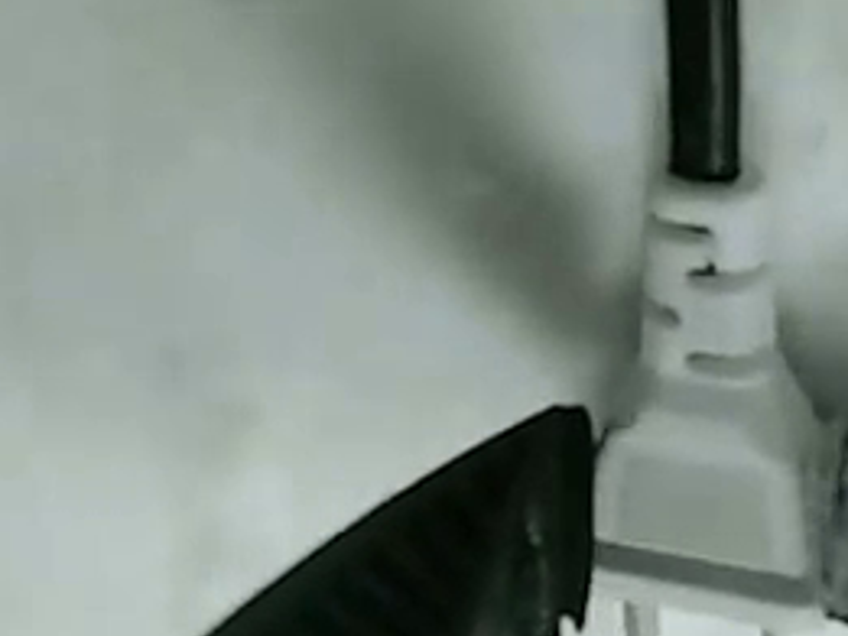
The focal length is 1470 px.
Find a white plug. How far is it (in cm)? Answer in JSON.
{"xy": [716, 442], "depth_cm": 12.4}
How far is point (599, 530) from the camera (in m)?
0.13
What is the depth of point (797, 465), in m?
0.12
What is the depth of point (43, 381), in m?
0.15
